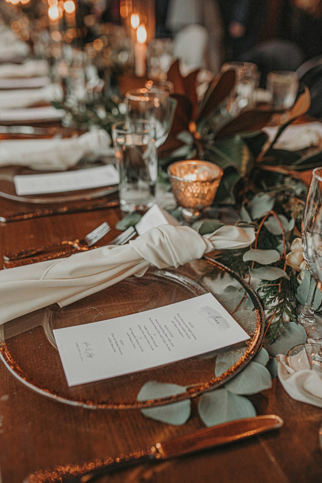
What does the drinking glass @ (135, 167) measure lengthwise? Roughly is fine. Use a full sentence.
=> The estimated length of the drinking glass @ (135, 167) is 14 centimetres.
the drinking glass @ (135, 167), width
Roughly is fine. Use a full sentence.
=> The span of the drinking glass @ (135, 167) from edge to edge is 6 centimetres.
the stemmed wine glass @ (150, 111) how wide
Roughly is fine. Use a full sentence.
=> The width of the stemmed wine glass @ (150, 111) is 9 centimetres.
